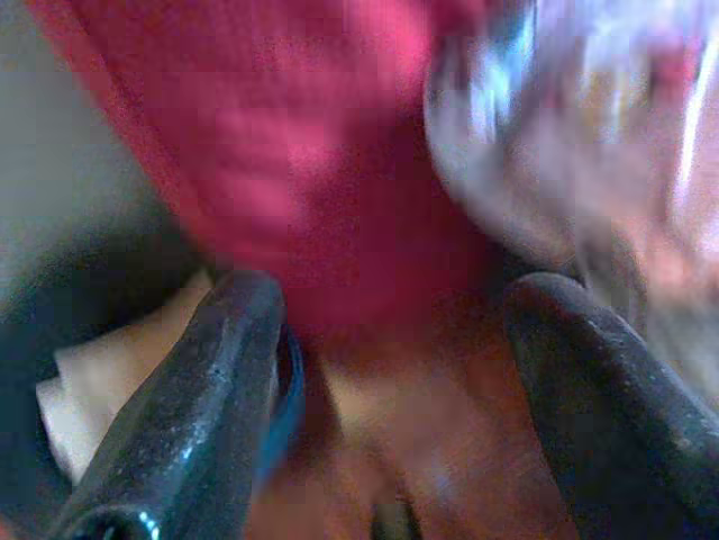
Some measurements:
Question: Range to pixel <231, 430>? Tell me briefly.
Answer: The range from the camera to pixel <231, 430> is 0.063 meters.

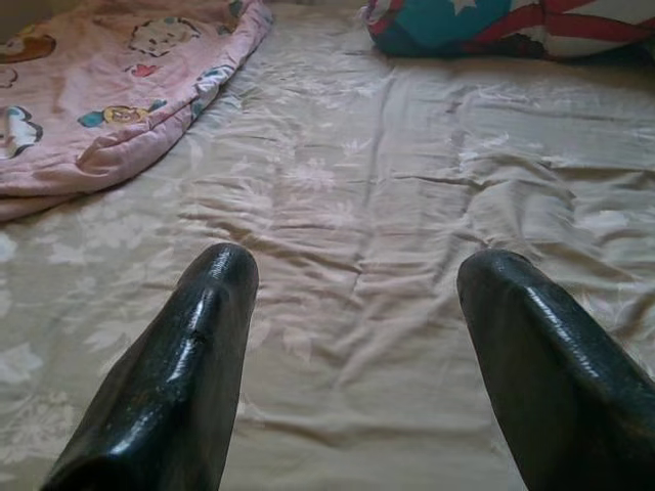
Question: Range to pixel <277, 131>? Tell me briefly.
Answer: The range from the camera to pixel <277, 131> is 0.729 meters.

